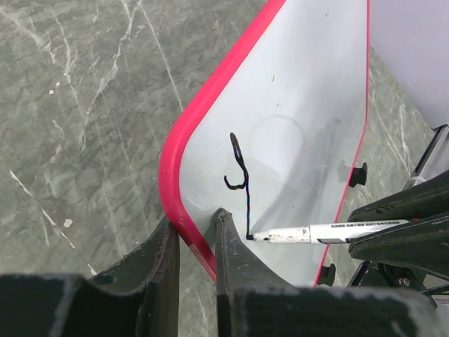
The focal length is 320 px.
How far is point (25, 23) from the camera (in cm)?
30.0
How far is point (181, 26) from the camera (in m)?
0.39
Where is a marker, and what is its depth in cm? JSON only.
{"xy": [336, 233], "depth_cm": 15.6}
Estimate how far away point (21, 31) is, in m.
0.30
